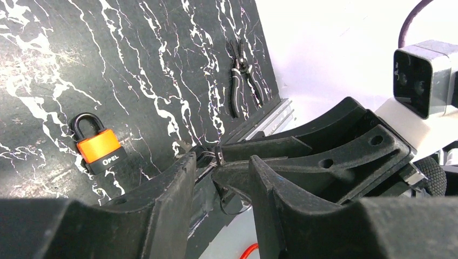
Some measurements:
**Question:** Suppose the padlock gets bumped rightward in the photo. Does that move it toward the centre?
**Answer:** Yes.

**Question:** One statement says the black shackle is right of the image centre; another says it is left. Which should be accepted, the second or the first?
**Answer:** The second.

